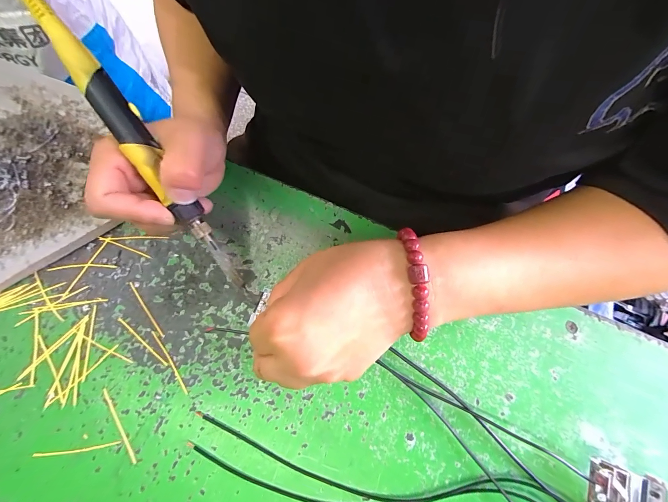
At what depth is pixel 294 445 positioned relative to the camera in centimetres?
19.1

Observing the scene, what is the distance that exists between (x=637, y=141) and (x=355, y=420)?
0.761 ft

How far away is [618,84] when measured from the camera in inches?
4.41

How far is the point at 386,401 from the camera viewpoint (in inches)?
7.96

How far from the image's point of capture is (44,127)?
0.261 meters

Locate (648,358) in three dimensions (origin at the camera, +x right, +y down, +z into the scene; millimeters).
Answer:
(241, 82, 222)

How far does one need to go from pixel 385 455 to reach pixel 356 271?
130 millimetres

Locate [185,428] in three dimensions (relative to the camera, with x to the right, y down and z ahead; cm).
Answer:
(-9.9, 11.8, 19.3)

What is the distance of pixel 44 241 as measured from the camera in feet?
0.736

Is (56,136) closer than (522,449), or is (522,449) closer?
(522,449)

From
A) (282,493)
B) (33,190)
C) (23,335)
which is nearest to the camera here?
(282,493)

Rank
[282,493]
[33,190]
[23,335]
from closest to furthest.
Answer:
[282,493] < [23,335] < [33,190]

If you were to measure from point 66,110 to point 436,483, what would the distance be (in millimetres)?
429

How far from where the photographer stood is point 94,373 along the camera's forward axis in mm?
203

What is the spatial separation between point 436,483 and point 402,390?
0.186 ft

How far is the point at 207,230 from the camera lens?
0.196 meters

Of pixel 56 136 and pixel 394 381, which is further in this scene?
pixel 56 136

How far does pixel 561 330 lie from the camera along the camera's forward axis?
0.226m

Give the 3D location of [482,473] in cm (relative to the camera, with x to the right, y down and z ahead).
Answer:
(9.6, 14.4, 18.7)

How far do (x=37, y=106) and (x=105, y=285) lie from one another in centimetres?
19.3

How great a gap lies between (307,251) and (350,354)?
106 millimetres

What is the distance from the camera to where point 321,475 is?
18.6cm

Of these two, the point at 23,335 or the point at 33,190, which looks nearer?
the point at 23,335
